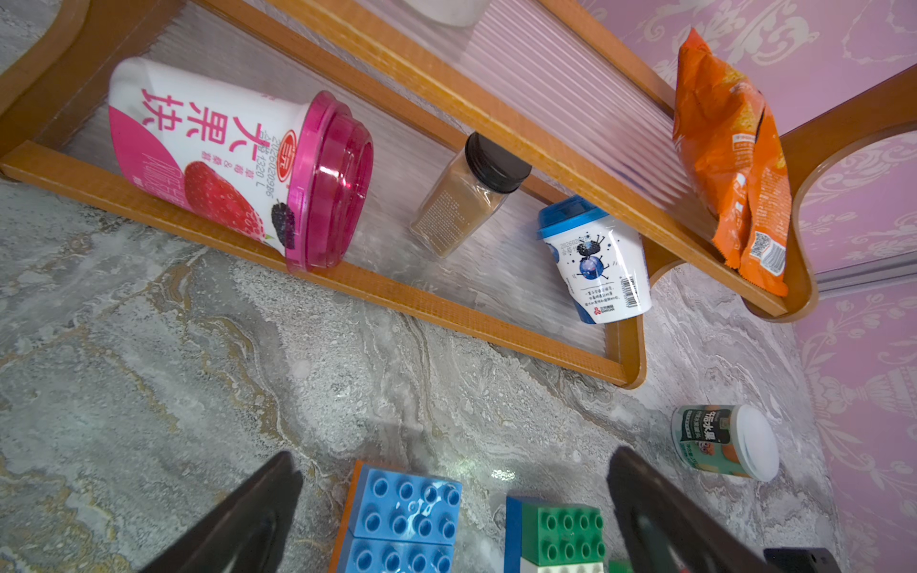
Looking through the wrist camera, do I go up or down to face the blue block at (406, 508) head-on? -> down
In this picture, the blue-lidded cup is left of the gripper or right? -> right
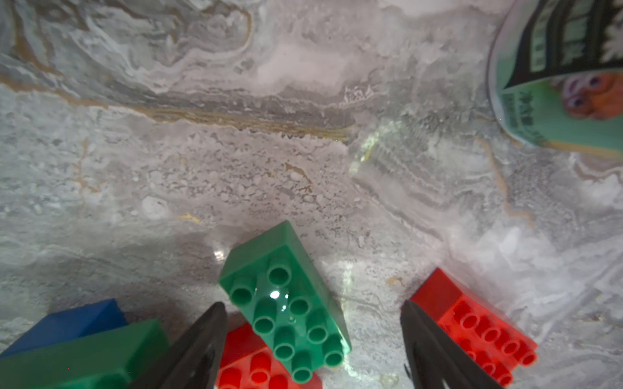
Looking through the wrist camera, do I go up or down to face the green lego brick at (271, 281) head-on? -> up
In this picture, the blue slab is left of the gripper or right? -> left
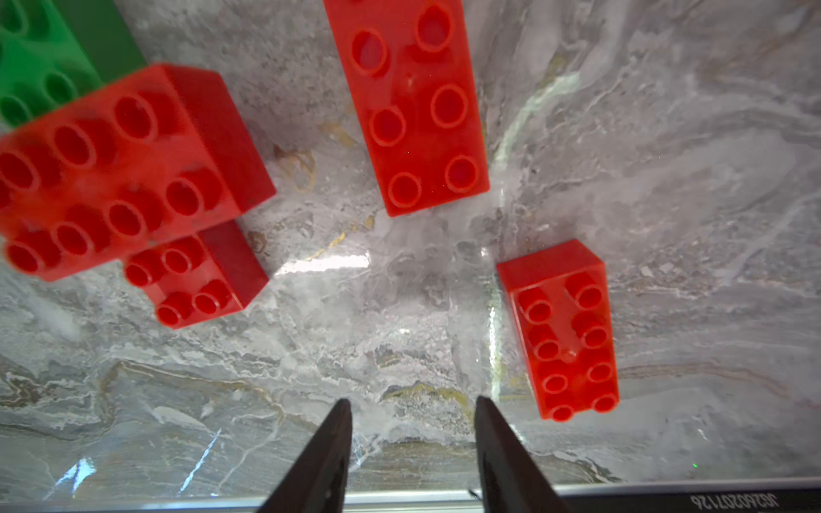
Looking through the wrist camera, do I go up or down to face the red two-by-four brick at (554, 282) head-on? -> up
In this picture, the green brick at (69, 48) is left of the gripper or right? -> left
